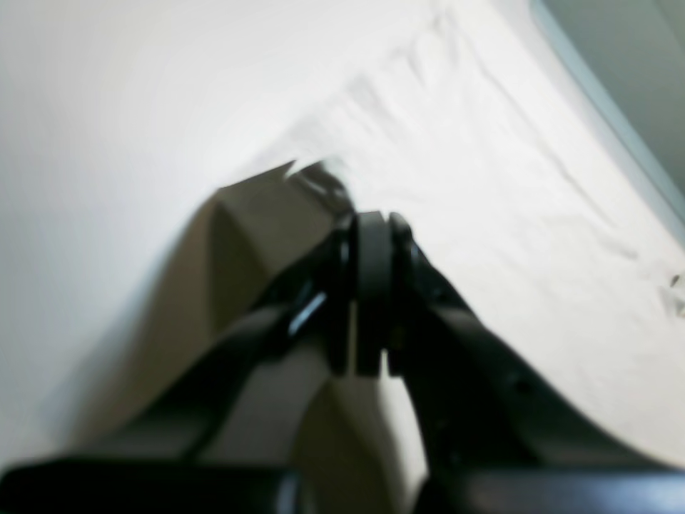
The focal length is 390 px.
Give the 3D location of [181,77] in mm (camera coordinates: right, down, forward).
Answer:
(-102, -115, 253)

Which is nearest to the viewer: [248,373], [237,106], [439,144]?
[248,373]

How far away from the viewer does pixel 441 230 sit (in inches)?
12.44

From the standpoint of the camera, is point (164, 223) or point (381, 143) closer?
point (164, 223)

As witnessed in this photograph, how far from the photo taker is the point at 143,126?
0.233 m

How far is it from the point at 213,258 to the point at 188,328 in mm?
41

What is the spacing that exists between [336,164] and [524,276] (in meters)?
0.201

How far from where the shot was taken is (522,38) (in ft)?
1.611

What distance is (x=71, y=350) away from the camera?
186 millimetres

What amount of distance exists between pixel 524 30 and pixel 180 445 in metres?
0.613

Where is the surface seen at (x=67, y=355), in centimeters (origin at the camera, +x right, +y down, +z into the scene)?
(-12.7, 4.6, 18.5)

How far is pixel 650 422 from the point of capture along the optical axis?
37.1 centimetres

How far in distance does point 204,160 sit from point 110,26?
0.325ft

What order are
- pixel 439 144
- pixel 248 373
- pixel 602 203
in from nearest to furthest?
1. pixel 248 373
2. pixel 439 144
3. pixel 602 203

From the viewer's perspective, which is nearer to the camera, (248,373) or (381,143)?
(248,373)

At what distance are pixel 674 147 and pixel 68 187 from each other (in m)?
0.782

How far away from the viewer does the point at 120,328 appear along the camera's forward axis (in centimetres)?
19.7

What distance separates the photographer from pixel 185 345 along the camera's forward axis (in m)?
0.208

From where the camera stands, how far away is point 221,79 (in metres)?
0.266

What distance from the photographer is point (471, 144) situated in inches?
14.55

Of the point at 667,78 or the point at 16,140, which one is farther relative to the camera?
the point at 667,78

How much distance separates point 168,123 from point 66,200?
0.073 m

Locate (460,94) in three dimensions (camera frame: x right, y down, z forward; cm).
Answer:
(12.0, -16.4, 38.8)
